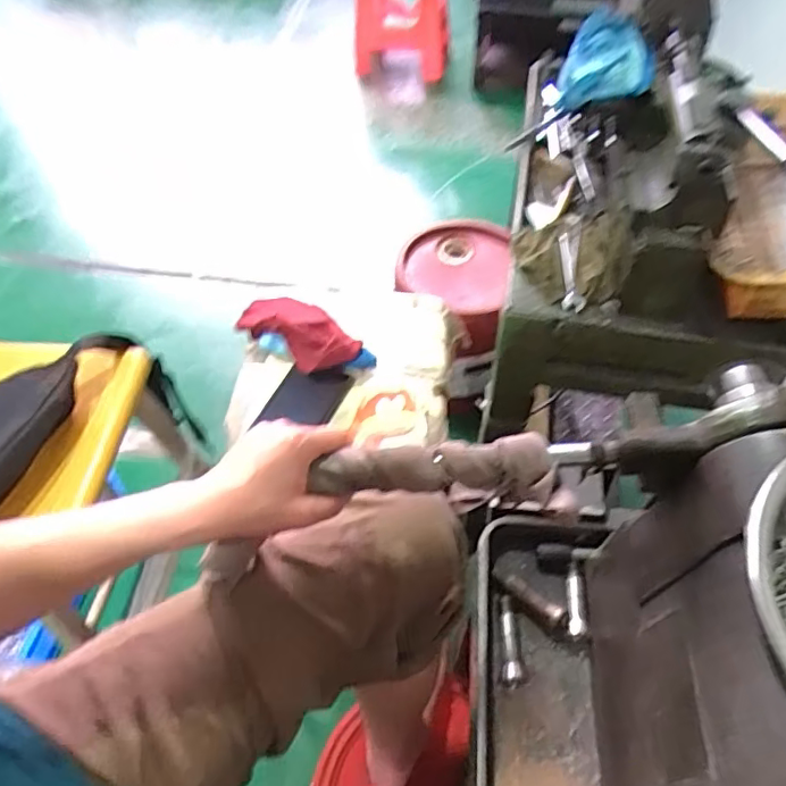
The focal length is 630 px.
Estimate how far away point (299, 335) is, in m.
0.772
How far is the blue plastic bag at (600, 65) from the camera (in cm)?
82.9
